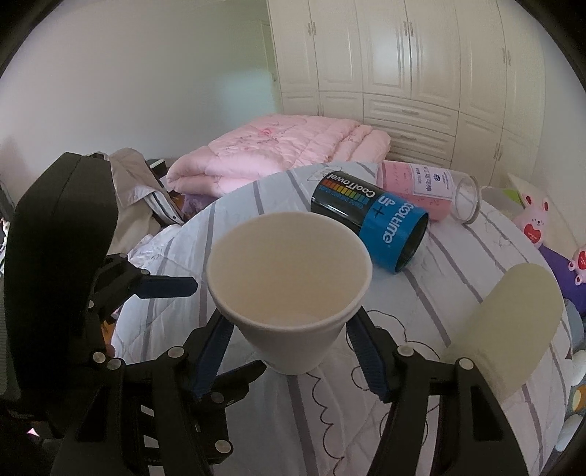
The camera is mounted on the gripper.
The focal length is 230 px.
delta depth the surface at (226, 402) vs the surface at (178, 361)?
2.5 centimetres

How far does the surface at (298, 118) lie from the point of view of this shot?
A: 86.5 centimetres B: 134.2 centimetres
B

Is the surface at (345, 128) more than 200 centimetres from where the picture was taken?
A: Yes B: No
B

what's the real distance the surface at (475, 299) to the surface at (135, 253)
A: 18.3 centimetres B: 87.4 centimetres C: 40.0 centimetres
B

